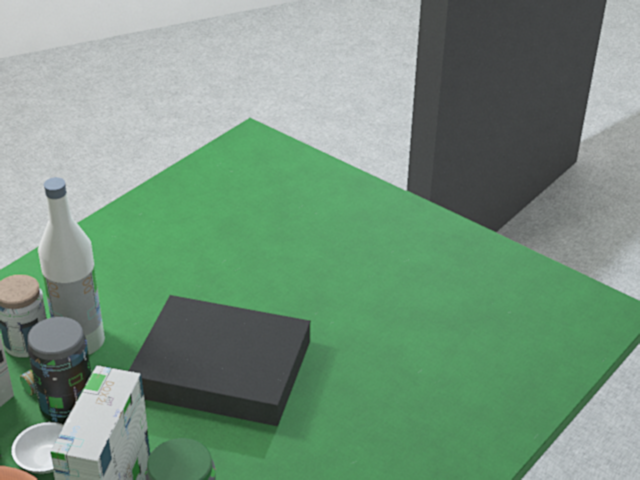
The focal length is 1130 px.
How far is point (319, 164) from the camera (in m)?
2.161
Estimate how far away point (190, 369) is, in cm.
166.4
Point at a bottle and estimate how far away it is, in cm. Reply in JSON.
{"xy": [69, 267], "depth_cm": 163.7}
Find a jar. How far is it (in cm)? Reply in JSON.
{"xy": [58, 366], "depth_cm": 156.2}
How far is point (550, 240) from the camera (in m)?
3.062
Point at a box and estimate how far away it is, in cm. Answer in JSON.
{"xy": [222, 359], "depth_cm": 168.1}
